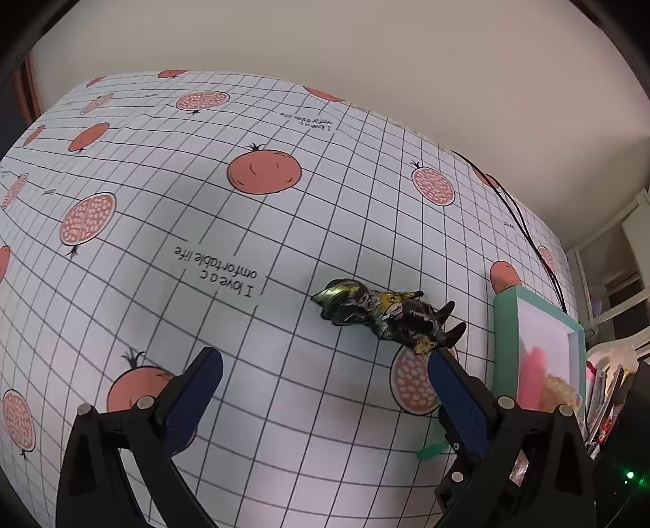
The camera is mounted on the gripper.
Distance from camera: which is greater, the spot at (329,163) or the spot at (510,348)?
The spot at (329,163)
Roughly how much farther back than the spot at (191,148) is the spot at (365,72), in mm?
82 mm
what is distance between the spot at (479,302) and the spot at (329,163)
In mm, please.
200 mm
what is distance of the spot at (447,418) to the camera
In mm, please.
136 mm
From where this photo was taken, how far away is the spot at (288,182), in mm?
205 mm
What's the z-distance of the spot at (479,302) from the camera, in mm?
206 mm
